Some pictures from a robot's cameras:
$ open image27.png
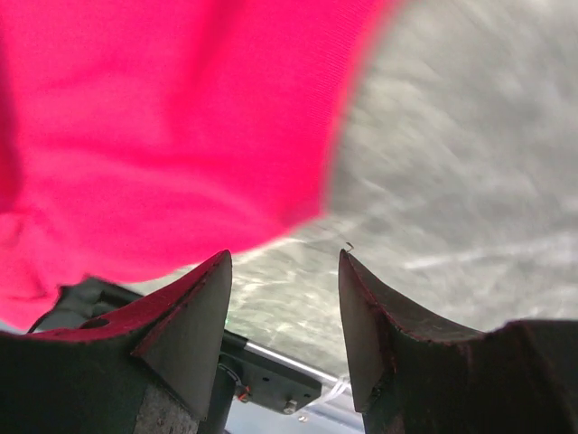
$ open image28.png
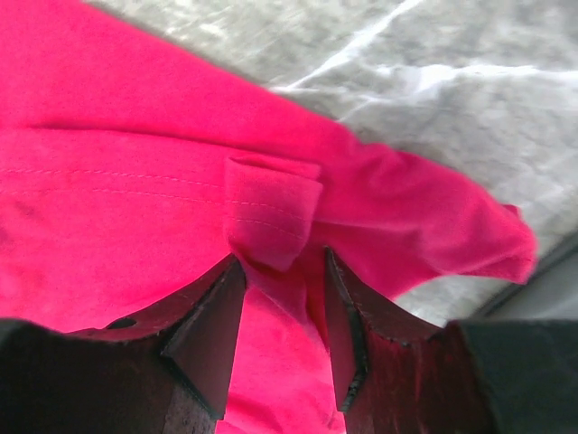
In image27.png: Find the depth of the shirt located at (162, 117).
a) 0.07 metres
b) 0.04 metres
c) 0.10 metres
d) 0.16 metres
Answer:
d
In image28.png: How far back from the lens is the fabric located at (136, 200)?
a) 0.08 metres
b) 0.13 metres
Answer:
b
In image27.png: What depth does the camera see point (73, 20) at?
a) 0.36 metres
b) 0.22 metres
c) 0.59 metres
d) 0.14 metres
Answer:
d
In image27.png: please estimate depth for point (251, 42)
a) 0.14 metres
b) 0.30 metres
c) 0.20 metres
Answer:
a
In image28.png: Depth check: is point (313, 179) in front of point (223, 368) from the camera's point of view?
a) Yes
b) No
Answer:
b
